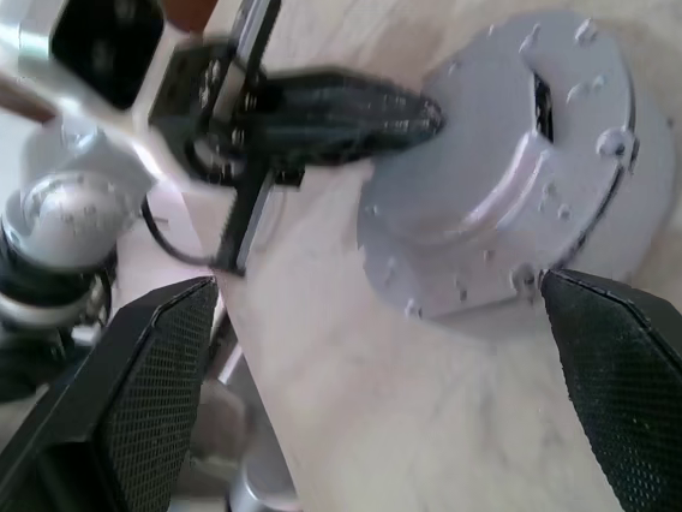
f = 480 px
Along the camera's viewing axis, the point at (321, 314) is 9.3 in out.
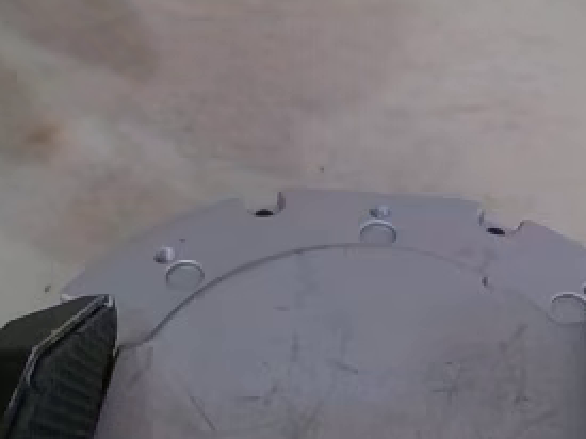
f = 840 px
Along the camera's viewing axis, the point at (218, 92) is 7.5 in out.
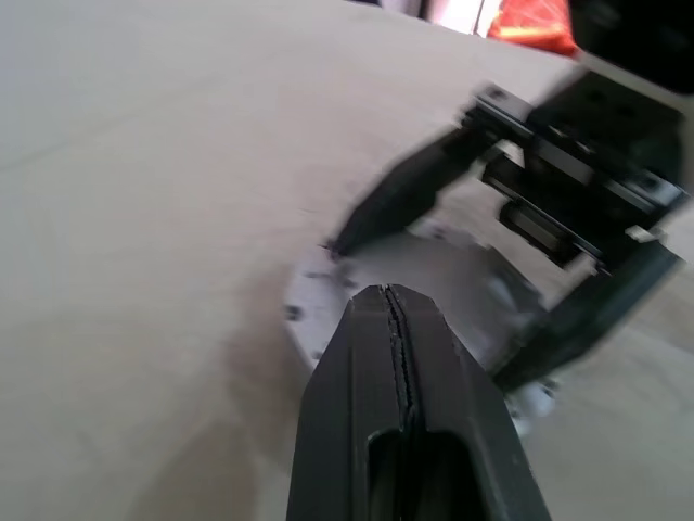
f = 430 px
Along the camera's viewing axis, the point at (447, 343) is 2.8 in out.
